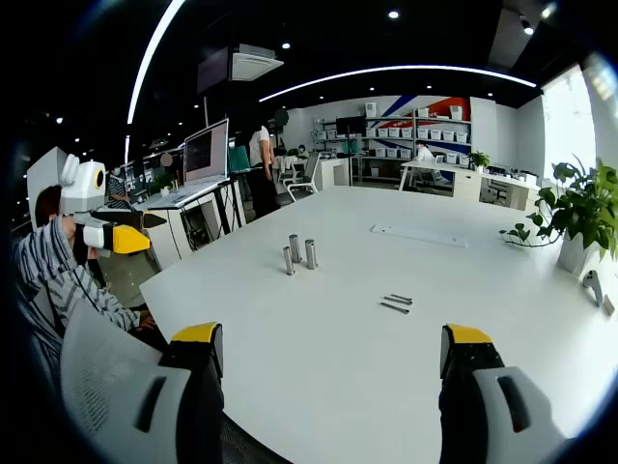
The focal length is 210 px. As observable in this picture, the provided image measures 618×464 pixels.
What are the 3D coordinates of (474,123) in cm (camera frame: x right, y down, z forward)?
(375.0, -278.0, 336.7)

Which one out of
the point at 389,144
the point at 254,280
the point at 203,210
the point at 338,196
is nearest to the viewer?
the point at 254,280

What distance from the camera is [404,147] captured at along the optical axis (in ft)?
15.397

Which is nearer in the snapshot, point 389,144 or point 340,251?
point 340,251

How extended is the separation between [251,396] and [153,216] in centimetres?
28.8

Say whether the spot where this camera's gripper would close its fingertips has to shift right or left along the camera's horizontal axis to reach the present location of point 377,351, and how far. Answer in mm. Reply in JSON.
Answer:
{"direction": "right", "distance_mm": 72}

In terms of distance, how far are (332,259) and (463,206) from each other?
0.760 meters

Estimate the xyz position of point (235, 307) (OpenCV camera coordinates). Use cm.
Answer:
(-16.0, 13.2, 33.8)

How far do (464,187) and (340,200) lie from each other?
7.851 feet

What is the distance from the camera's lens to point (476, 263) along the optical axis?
1.288 ft

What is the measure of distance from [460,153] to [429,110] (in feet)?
4.662

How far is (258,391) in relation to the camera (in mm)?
192

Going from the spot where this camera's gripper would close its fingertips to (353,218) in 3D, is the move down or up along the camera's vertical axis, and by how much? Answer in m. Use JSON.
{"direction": "up", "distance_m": 0.124}

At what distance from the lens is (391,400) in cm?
17.0

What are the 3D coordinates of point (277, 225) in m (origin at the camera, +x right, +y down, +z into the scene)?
(-0.154, -0.038, 0.706)

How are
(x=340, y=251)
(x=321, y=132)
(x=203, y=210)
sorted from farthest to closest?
1. (x=321, y=132)
2. (x=203, y=210)
3. (x=340, y=251)

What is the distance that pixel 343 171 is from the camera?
13.500 feet

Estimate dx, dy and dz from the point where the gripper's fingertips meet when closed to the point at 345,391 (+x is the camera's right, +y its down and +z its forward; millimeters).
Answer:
(24, 122, 67)

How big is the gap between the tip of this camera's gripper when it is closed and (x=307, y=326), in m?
0.191

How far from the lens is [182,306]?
0.332 m

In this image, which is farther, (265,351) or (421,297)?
(421,297)

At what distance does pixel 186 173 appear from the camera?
2.585ft

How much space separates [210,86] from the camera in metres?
0.491

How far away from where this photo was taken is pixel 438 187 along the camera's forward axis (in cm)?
384.6

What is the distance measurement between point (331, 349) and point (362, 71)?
4.680m

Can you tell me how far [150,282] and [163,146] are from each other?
5764 mm
